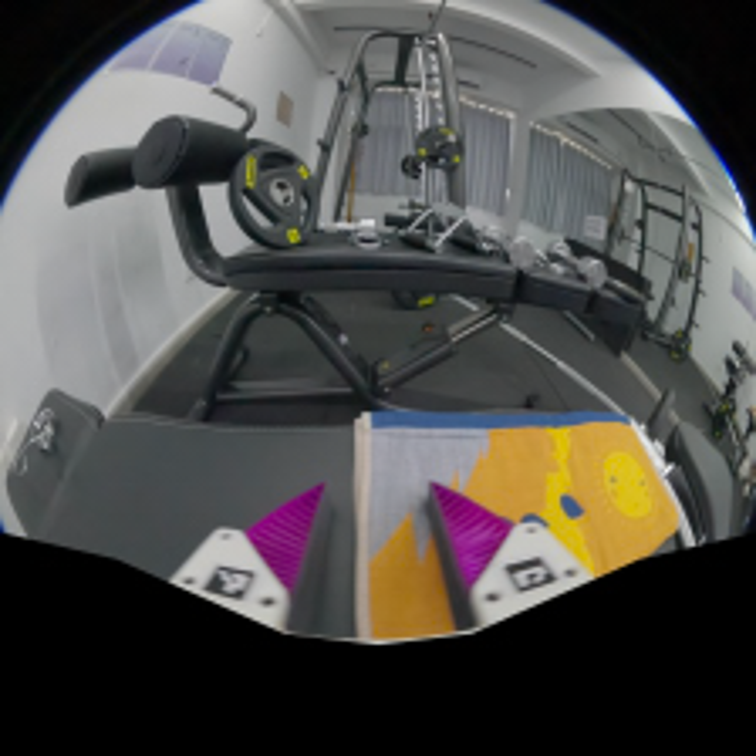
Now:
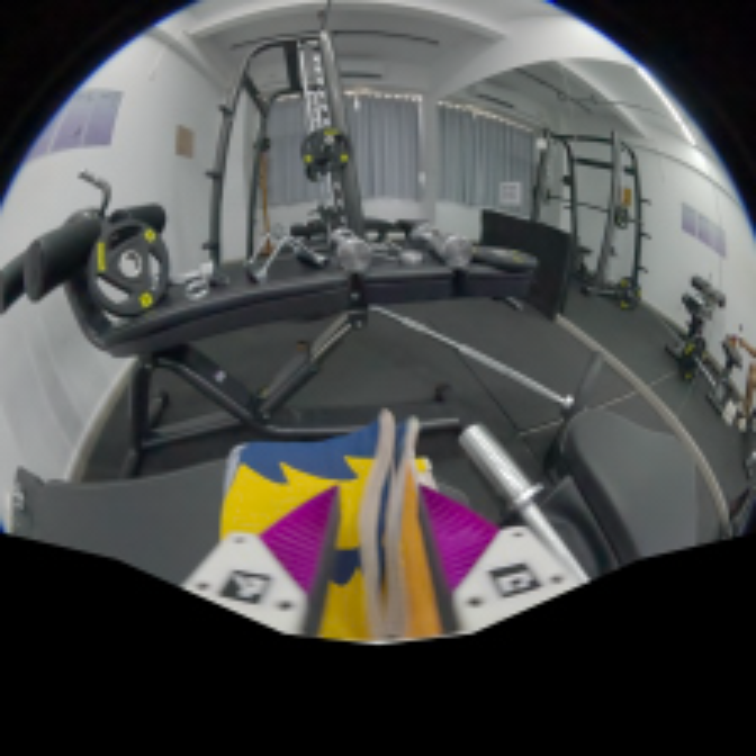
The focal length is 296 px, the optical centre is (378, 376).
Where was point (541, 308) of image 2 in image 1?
[609, 343]
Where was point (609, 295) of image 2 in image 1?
[663, 344]
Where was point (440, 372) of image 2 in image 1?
[527, 384]
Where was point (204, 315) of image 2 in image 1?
[377, 267]
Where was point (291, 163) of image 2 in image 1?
[383, 155]
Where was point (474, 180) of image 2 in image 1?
[555, 206]
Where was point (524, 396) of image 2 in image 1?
hidden
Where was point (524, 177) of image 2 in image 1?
[602, 212]
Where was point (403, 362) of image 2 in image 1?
[494, 367]
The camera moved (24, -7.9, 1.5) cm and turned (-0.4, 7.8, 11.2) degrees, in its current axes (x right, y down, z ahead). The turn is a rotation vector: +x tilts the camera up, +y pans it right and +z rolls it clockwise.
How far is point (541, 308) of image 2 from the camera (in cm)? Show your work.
Same point in image 1: (609, 343)
Lens distortion: too large to triangulate
Estimated depth: about 206.0 cm
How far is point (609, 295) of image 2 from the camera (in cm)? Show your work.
Same point in image 1: (663, 344)
Lens distortion: too large to triangulate
Estimated depth: about 272.1 cm
